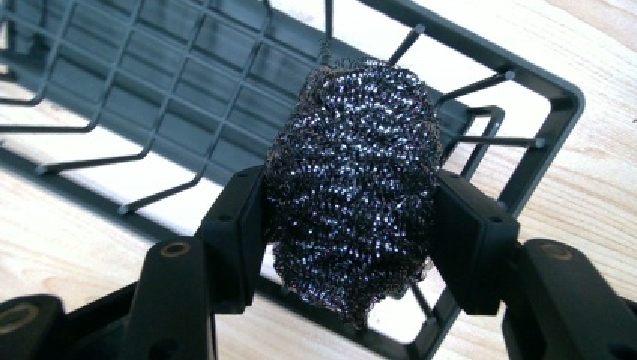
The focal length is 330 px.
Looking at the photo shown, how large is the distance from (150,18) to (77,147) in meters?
0.096

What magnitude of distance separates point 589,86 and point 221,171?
0.209 meters

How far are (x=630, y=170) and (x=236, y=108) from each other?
0.730 ft

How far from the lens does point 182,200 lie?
0.653 feet

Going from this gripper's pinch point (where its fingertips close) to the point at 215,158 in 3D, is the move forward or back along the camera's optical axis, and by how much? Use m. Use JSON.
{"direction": "forward", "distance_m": 0.065}

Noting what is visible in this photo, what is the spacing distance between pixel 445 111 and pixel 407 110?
0.087 m

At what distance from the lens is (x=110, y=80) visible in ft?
0.490

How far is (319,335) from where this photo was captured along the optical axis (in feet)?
0.681

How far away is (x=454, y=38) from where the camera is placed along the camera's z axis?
89 millimetres

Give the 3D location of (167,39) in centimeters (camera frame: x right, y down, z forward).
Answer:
(-7.4, -7.0, 16.0)

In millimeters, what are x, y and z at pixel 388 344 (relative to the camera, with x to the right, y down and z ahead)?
(23, 52, 103)

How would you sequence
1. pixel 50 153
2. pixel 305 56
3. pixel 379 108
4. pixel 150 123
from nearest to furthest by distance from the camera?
pixel 379 108 → pixel 305 56 → pixel 150 123 → pixel 50 153

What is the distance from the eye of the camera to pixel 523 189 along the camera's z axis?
0.300ft

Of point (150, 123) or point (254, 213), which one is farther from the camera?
point (150, 123)

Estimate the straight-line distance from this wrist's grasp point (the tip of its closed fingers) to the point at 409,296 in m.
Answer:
0.119

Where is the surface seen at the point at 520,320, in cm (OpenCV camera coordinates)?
(4.2, 2.9, 6.7)

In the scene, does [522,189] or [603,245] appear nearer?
[522,189]

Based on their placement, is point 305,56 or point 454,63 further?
point 454,63

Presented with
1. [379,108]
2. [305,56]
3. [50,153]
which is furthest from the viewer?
[50,153]

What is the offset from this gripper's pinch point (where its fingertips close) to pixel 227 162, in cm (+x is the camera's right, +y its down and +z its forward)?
(-5.8, -1.8, 6.5)

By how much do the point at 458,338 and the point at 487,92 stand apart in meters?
0.151

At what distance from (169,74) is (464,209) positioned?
152 millimetres

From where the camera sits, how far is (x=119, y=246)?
0.674 ft

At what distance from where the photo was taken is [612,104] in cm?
18.1

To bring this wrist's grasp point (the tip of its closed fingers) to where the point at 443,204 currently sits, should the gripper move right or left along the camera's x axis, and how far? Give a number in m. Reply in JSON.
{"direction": "right", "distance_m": 0.024}

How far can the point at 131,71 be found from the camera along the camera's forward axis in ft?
0.537

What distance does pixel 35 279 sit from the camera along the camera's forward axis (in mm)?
212
